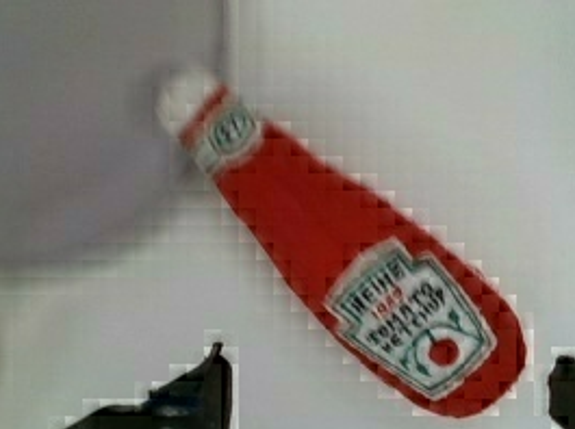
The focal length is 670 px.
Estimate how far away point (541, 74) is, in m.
0.35
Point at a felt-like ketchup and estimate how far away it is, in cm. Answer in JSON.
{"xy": [409, 308], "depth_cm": 30.0}
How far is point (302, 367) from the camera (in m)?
0.34
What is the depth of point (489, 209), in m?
0.35
